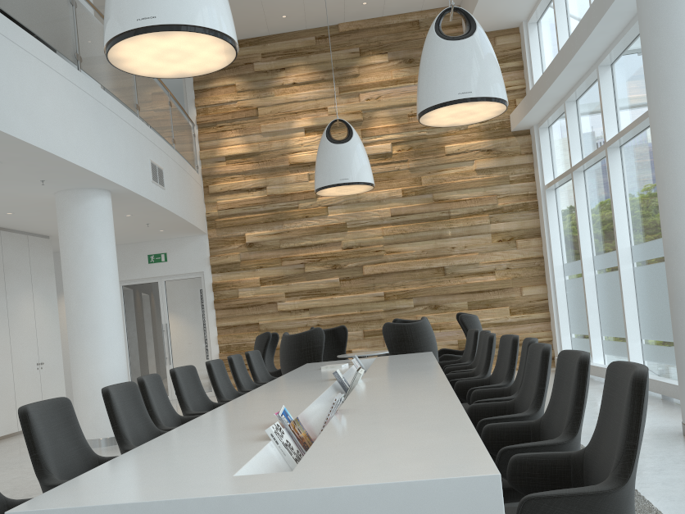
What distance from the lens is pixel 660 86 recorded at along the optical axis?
19.4 feet

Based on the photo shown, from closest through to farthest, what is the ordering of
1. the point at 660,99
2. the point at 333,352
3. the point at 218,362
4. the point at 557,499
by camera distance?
the point at 557,499
the point at 660,99
the point at 218,362
the point at 333,352

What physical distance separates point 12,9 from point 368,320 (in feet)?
26.9

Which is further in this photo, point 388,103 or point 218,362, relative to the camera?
point 388,103

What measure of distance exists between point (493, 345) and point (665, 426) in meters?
1.73

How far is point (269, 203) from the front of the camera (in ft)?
45.1

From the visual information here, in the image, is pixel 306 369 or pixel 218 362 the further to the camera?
pixel 306 369

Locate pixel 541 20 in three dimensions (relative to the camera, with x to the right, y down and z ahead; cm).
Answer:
(342, -406, 1284)

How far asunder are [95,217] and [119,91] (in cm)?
172

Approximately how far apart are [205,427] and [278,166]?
10.4 m

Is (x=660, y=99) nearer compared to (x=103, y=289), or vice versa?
(x=660, y=99)

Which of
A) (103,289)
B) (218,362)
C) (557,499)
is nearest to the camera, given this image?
(557,499)

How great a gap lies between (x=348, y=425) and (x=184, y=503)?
1.27m

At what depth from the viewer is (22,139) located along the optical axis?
656 cm

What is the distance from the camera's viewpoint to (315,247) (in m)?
13.6

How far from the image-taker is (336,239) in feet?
44.5

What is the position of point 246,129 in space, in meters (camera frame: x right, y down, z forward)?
(-1.82, -2.39, 13.93)

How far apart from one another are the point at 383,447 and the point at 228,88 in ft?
40.3

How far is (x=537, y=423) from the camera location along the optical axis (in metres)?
3.54

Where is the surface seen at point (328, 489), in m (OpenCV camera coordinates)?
(-0.04, 0.68, 2.08)

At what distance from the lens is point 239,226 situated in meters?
13.8

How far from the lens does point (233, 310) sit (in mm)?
13729

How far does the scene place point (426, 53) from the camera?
23.2 ft
